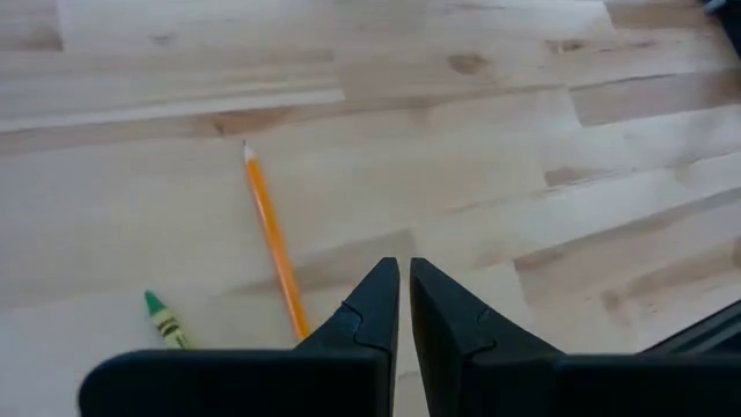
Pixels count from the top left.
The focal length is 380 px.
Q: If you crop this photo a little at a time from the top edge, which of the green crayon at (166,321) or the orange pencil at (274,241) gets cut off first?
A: the orange pencil
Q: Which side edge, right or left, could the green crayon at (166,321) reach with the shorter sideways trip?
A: left
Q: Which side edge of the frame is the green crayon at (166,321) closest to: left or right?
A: left
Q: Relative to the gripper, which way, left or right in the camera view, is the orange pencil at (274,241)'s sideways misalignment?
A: left
